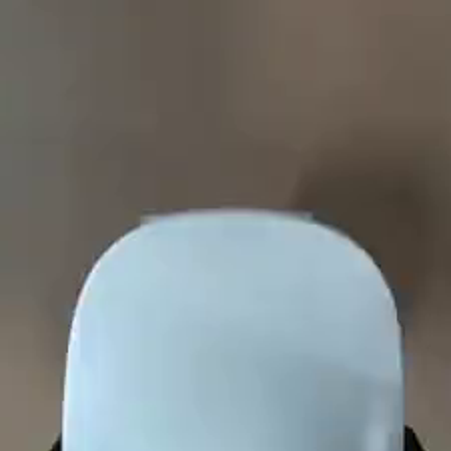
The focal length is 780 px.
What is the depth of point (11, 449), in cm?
19.4
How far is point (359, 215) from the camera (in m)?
0.170
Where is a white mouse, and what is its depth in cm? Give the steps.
Location: (233, 411)
Endpoints: (63, 433), (401, 433)
Size in pixels = 401 − 63 = 338 px
Actual size ≈ 5.6 cm
Depth = focal length × actual size ÷ size in pixels = 780 × 5.6 ÷ 338 = 12.9 cm
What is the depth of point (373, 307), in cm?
12.8
